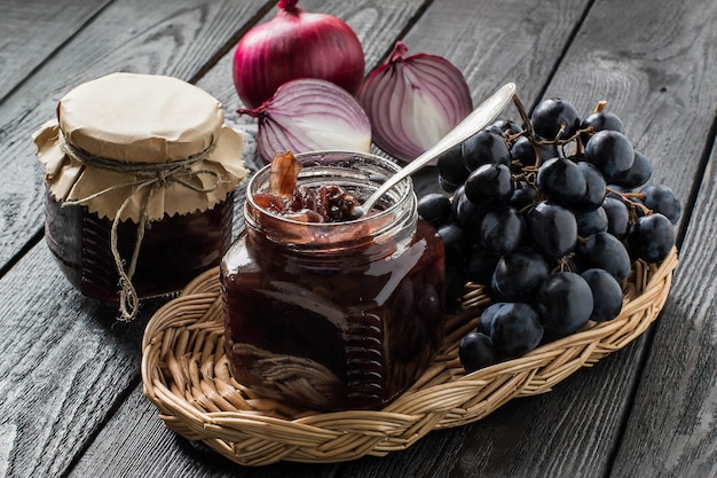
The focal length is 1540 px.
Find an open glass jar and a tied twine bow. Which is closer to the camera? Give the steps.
Open glass jar: pixel (333, 292), depth ≈ 63.7 cm
Tied twine bow: pixel (140, 185), depth ≈ 70.4 cm
Comparison: 63.7 < 70.4
Answer: open glass jar
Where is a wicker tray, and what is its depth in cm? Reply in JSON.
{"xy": [357, 433], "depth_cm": 63.9}
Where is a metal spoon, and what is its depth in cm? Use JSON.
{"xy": [447, 141], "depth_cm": 67.9}
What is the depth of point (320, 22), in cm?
90.4
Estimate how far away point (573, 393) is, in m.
0.693
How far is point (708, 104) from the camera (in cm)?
93.5
